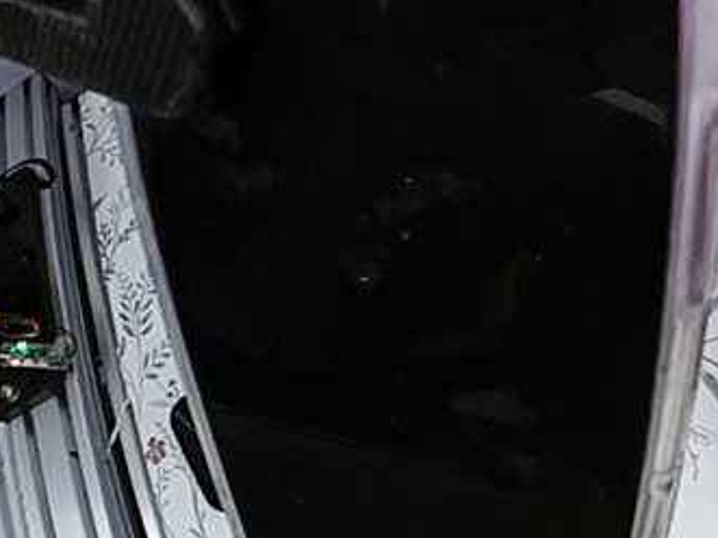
Question: If you stretched a string from the spot at pixel (x=443, y=411) straight to the spot at pixel (x=27, y=463), how long would it be? No need to be exact.
Answer: Around 408 mm.

Question: Can you tell me which is farther away, the spot at pixel (x=196, y=339) or the spot at pixel (x=27, y=463)?
Answer: The spot at pixel (x=27, y=463).

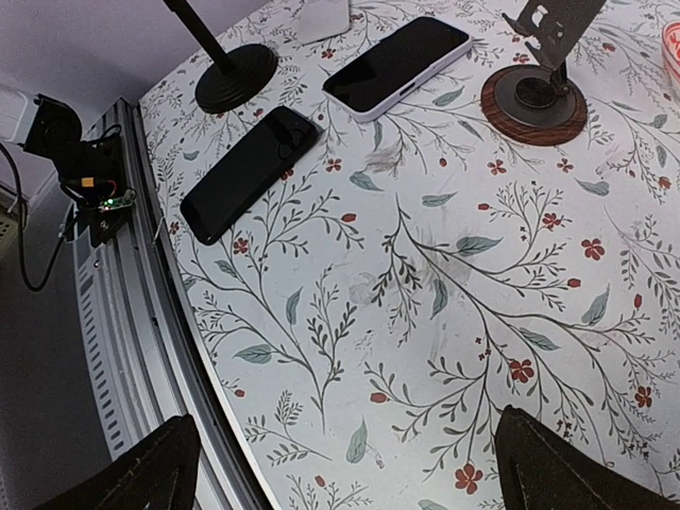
Question: If you stretched a string from the spot at pixel (x=492, y=266) straight to the spot at pixel (x=274, y=342), how long would it be? No need to be exact.
Answer: Around 161 mm.

Question: Can you tell me which is farther away, the spot at pixel (x=394, y=355) or the spot at pixel (x=432, y=169)?
Answer: The spot at pixel (x=432, y=169).

